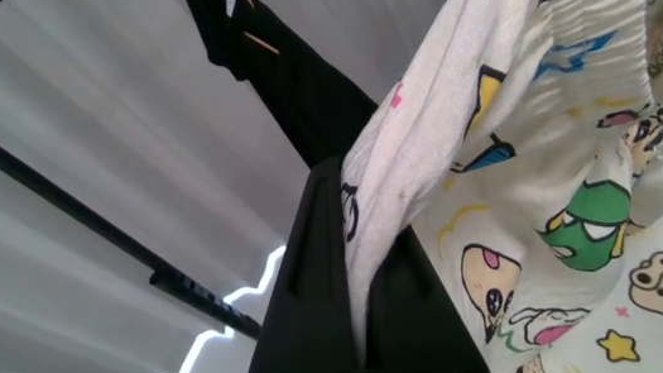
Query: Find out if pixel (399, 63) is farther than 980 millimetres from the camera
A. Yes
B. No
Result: A
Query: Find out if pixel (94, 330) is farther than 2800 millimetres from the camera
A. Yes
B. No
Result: B
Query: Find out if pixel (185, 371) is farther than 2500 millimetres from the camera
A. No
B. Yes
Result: A
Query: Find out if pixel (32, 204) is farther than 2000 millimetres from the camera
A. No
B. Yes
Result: A
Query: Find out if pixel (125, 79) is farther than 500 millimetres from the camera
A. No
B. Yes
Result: B
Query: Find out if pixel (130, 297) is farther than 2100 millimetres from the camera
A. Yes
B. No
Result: B
